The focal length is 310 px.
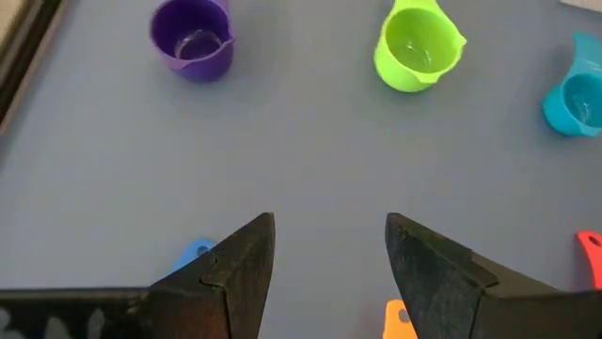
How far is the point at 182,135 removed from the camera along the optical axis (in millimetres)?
295

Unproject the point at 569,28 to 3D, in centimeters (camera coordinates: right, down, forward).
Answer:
(32.1, -17.3, 36.4)

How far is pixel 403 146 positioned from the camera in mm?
311

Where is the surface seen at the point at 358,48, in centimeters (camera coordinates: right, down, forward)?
(6.1, -13.6, 33.4)

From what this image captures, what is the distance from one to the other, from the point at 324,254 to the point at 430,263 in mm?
211

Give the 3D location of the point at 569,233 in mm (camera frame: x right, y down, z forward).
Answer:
(269, 61, 305)

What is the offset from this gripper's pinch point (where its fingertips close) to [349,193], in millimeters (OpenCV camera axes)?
(34, 1, 186)

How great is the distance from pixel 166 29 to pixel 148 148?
0.381 feet

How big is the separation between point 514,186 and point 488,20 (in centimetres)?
20.1

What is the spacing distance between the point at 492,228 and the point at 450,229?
0.044 metres

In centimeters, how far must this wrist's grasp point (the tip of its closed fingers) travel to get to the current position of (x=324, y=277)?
18.2

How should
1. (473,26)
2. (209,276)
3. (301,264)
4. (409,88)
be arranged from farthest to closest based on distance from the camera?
(473,26) > (409,88) > (301,264) > (209,276)

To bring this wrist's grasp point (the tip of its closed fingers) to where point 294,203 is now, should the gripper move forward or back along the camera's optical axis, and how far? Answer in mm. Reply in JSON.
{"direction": "forward", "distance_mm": 179}

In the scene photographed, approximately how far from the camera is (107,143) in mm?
288

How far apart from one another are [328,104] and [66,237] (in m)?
0.272

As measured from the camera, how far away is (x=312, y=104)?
314 millimetres

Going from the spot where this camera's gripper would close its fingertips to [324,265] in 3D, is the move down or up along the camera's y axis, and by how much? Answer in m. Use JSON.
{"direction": "down", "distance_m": 0.065}

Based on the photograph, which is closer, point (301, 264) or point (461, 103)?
point (301, 264)

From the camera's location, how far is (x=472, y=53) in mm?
345

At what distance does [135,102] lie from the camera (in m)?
0.299

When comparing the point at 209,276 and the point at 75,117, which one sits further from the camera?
the point at 75,117

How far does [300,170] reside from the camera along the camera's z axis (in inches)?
11.67

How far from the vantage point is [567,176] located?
320 mm

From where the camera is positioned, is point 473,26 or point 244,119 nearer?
point 244,119

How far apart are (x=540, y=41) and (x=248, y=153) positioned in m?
0.364

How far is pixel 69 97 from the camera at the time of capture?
0.968 ft

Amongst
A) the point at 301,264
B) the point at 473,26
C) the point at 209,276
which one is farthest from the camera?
the point at 473,26
